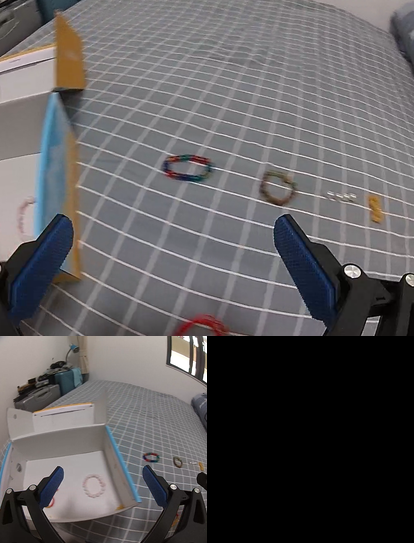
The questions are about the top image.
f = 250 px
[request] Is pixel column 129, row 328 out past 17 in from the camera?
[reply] No
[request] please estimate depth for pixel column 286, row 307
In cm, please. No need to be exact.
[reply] 26 cm
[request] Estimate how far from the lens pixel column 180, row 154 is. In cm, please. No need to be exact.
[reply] 39 cm
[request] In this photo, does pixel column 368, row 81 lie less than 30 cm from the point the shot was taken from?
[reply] No
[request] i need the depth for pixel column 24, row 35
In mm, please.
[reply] 680 mm
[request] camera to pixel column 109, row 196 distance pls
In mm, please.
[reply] 328 mm
